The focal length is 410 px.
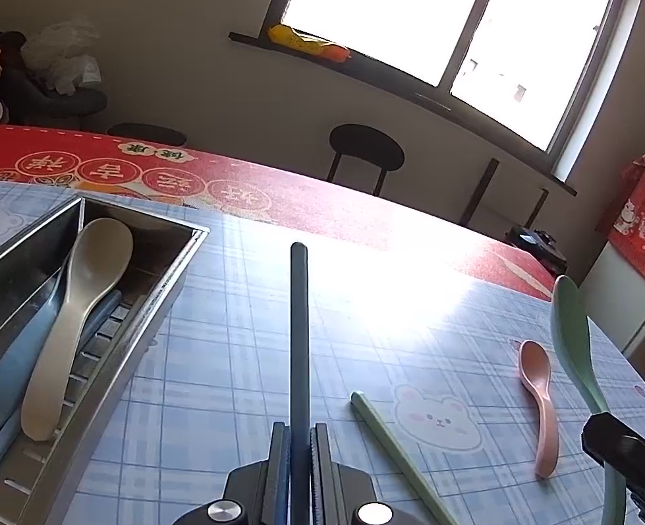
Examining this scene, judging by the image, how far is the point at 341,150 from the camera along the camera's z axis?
1.251 m

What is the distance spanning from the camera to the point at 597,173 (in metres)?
1.584

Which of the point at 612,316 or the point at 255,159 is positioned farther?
the point at 612,316

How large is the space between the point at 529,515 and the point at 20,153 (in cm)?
56.5

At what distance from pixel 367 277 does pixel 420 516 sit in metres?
0.229

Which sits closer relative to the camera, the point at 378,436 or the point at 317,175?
the point at 378,436

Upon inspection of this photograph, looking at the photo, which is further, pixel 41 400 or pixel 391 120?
pixel 391 120

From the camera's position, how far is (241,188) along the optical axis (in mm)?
453

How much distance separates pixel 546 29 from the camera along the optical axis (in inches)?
53.84

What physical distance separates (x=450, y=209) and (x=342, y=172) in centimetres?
48.9

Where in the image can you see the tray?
(143,313)

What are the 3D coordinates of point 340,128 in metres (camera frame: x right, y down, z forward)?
(0.059, -0.423, 1.227)

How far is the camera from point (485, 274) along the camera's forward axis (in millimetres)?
517

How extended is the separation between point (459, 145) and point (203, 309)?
4.545 ft

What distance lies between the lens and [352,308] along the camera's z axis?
1.008 ft

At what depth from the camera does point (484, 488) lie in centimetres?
19.1

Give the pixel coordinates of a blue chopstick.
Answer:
(299,339)

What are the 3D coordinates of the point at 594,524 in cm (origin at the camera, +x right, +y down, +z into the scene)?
(19.2, 16.5, 18.7)

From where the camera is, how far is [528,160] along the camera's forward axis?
149.8cm
